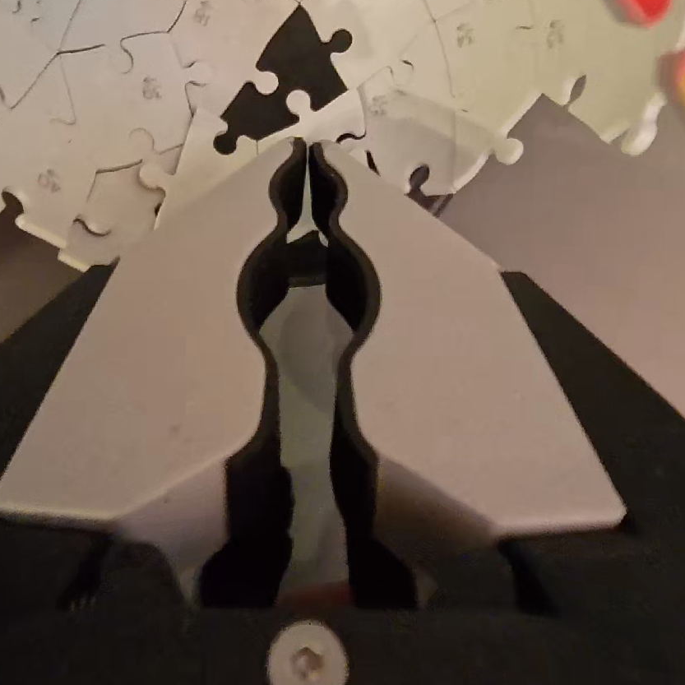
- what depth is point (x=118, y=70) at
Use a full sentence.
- Measured from the camera, point (x=118, y=70) is 12.6 cm away.
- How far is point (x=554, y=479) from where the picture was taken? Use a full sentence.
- The estimated depth of point (x=554, y=479) from the camera is 7.3 cm.
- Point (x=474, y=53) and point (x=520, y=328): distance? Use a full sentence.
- Measured in 3D, the distance from point (x=474, y=53) to point (x=520, y=328) is 7.1 cm.
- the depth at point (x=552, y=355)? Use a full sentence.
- From the lens, point (x=552, y=355) is about 8.5 cm away.
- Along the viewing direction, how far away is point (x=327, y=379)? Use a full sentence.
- Point (x=327, y=379) lies at roughly 16.2 cm from the camera.
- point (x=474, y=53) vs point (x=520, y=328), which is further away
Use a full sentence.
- Of point (x=474, y=53) and point (x=520, y=328), the one farther from the camera is point (x=474, y=53).
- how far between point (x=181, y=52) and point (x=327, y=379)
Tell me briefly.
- Straight-line distance, point (x=181, y=52) to point (x=327, y=379): 8.3 cm.
